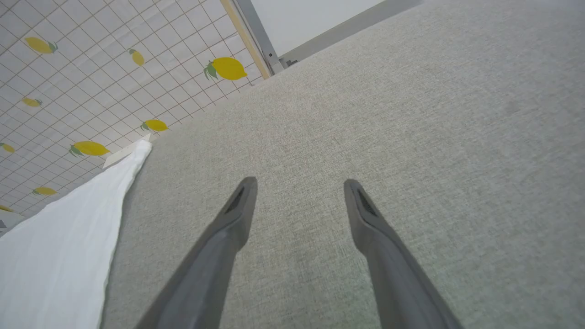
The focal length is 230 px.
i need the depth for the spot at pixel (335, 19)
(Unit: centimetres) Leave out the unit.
85.7
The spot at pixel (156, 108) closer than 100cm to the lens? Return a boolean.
true
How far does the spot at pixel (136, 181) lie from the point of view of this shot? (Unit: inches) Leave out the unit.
9.3
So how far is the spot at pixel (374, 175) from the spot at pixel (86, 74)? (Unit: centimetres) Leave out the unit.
85.9
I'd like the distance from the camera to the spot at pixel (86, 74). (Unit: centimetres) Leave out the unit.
62.9
